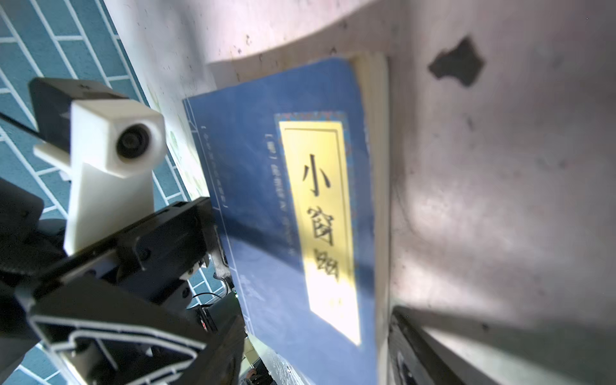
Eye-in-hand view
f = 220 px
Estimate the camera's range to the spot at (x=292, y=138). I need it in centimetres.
7.0

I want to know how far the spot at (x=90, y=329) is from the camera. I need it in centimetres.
9.2

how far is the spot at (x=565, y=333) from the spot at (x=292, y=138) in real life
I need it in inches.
3.1

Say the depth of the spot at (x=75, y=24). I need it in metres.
0.375

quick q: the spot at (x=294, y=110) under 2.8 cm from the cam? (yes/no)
no

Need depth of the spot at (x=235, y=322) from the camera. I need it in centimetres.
8.7

